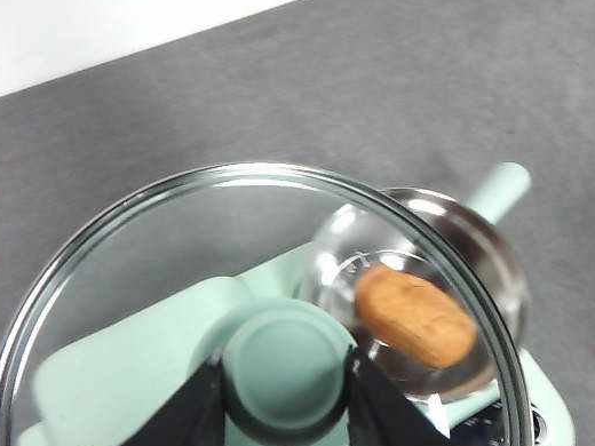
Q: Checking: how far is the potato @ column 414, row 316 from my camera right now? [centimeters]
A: roughly 33.8 cm
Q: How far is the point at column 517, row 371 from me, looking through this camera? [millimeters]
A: roughly 162 mm
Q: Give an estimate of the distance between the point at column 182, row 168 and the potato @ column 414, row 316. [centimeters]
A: roughly 30.3 cm
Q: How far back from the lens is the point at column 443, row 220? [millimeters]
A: roughly 397 mm
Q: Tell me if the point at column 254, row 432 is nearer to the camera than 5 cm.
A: no
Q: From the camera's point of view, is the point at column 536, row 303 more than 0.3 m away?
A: yes
